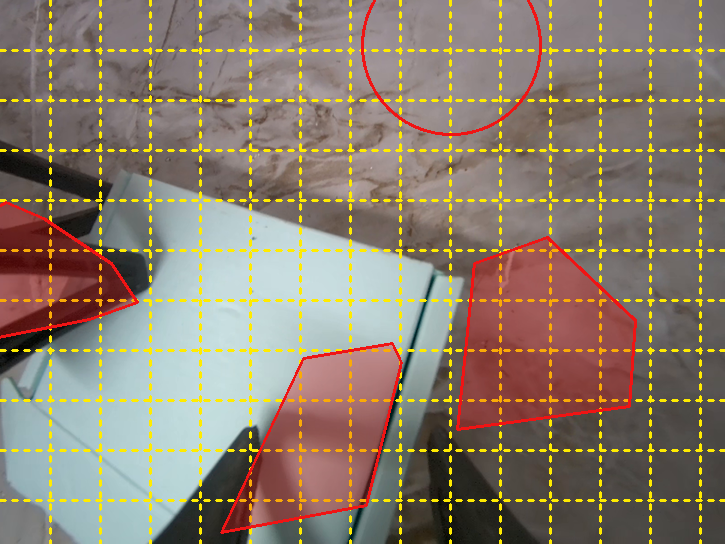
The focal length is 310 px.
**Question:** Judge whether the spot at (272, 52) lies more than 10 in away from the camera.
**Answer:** no

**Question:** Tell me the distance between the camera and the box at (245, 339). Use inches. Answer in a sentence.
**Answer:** The camera sees the box at (245, 339) at a depth of 4.1 in.

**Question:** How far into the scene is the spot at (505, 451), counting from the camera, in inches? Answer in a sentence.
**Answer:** The photo places the spot at (505, 451) at a depth of 4.8 in.

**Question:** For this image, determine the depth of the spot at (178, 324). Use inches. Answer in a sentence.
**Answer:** The camera depth at the spot at (178, 324) is 4.4 in.

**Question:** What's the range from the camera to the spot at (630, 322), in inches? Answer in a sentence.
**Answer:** The estimated depth of the spot at (630, 322) from the camera is 4.8 in.

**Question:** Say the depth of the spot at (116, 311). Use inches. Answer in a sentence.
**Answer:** The z-distance from the camera to the spot at (116, 311) is 4.7 in.

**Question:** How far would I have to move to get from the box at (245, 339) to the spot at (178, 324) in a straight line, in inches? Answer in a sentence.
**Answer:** As the crow flies, the box at (245, 339) to the spot at (178, 324) is 1.2 in.

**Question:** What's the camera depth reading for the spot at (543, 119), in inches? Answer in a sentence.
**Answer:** The distance from the camera to the spot at (543, 119) is 5.7 in.

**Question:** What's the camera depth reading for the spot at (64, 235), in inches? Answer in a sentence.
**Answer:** The photo places the spot at (64, 235) at a depth of 5.7 in.

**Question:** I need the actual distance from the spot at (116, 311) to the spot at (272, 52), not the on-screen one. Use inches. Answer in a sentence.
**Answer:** Measured in 3D, the distance from the spot at (116, 311) to the spot at (272, 52) is 6.6 in.

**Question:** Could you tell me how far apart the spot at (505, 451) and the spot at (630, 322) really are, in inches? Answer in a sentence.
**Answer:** The vector from the spot at (505, 451) to the spot at (630, 322) has a length of 2.6 in.

